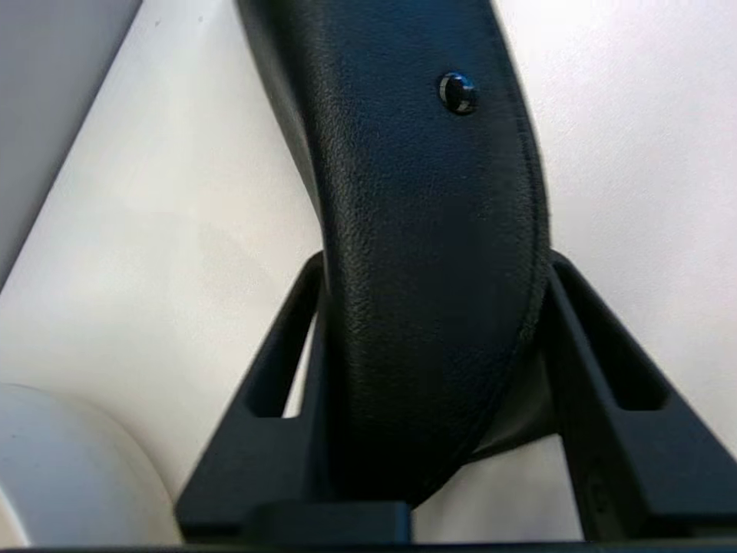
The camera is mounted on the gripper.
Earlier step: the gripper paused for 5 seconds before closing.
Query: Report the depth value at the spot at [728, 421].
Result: 120 mm
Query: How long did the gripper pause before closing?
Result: 5 seconds.
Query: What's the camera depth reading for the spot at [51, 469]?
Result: 107 mm
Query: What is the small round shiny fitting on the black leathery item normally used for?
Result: It looks like a snap or stud, which is normally used to fasten material together.
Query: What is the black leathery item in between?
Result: The two black gripper fingers.
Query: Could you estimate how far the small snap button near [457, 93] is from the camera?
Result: 89 mm
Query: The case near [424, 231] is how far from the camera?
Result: 89 mm
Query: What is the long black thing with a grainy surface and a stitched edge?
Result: It appears to be a leather or leather-like item, such as a case or strap, though its exact type isn't clear.
